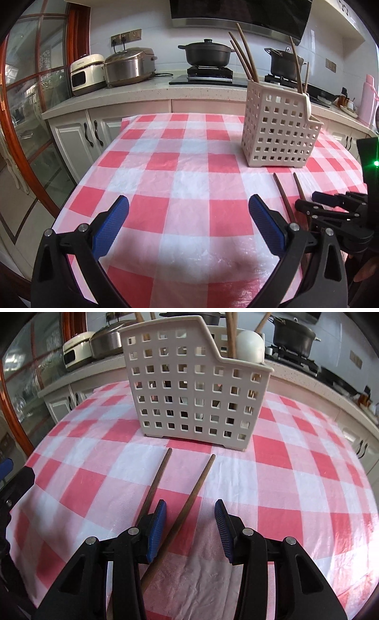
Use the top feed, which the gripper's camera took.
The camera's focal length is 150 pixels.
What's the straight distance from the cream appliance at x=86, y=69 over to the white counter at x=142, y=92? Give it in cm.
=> 52.4 centimeters
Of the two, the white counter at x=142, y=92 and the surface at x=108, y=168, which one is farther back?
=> the white counter at x=142, y=92
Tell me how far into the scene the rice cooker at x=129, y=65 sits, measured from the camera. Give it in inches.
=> 22.5 inches
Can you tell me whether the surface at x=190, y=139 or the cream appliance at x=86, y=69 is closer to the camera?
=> the surface at x=190, y=139
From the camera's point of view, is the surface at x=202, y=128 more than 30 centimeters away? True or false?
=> true
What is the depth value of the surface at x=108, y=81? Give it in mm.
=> 613 millimeters
